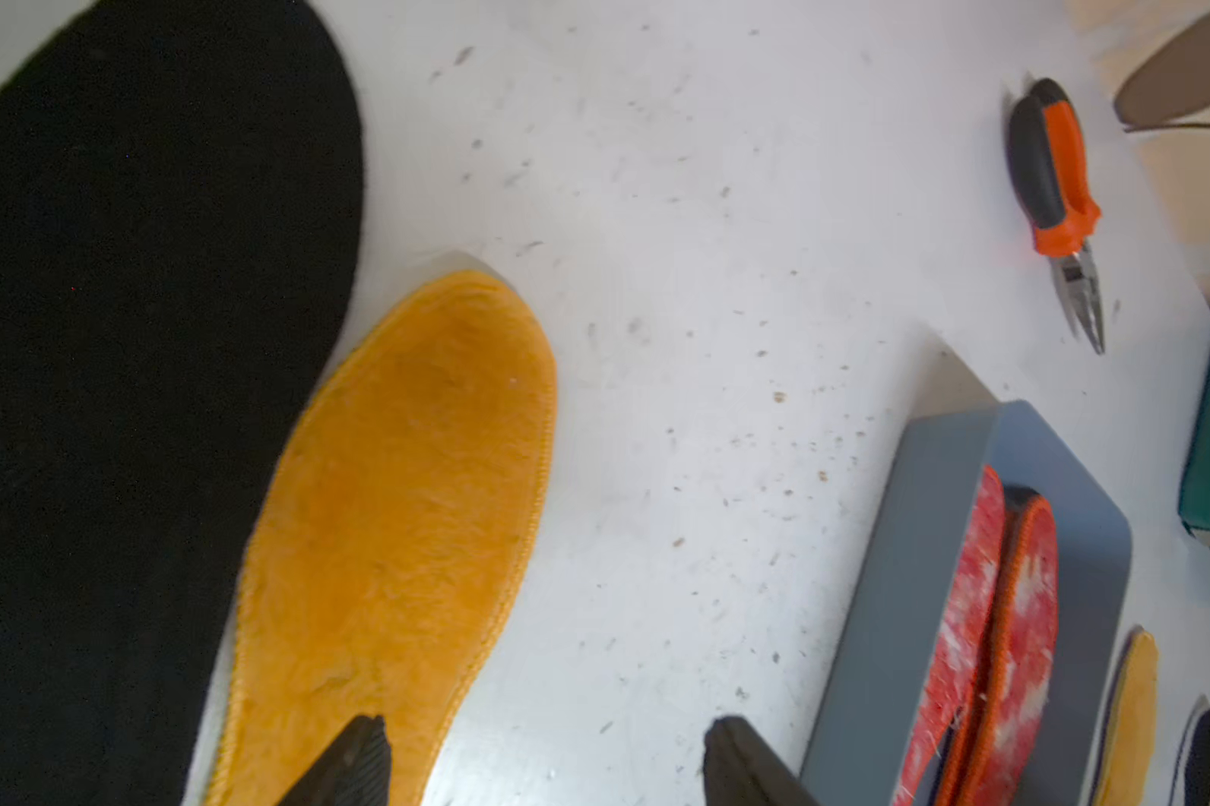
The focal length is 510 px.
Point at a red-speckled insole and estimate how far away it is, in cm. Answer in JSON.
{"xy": [970, 596], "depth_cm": 26.0}
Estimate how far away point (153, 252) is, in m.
0.123
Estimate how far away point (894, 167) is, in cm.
25.2
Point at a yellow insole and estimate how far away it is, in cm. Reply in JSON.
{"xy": [403, 507], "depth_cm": 14.7}
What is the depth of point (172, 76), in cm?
12.3
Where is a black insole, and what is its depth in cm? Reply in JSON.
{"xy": [124, 289], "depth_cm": 12.0}
